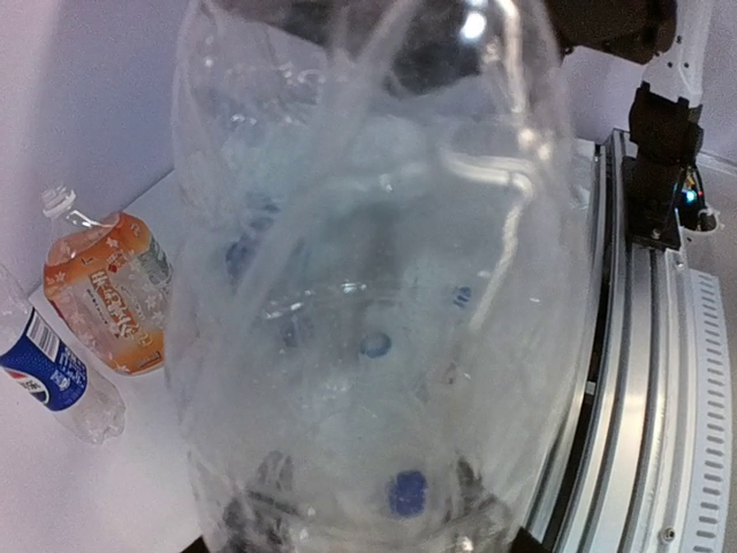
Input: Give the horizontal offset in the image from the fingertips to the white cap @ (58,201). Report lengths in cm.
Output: left 23.9 centimeters
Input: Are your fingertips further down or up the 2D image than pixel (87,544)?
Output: up
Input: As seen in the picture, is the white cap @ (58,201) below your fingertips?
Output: no
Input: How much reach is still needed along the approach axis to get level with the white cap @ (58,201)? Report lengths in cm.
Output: 17.4 centimeters
